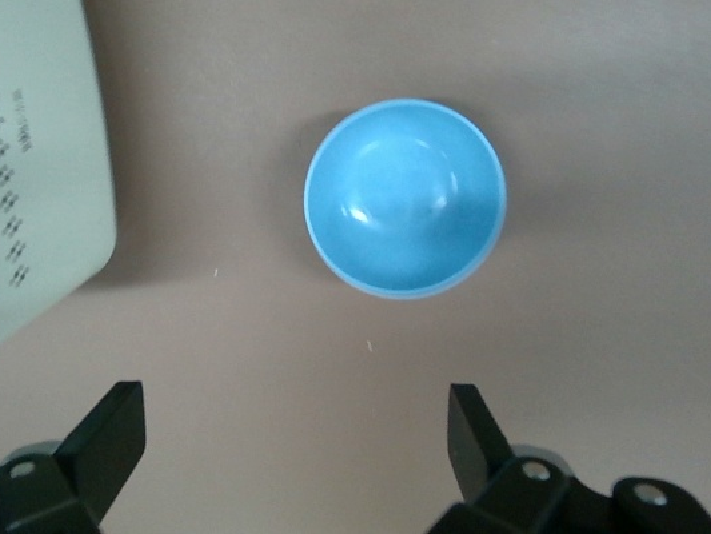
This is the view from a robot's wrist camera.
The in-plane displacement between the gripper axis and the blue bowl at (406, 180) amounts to seven centimetres right and seven centimetres up.
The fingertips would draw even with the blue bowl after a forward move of twenty-two centimetres.
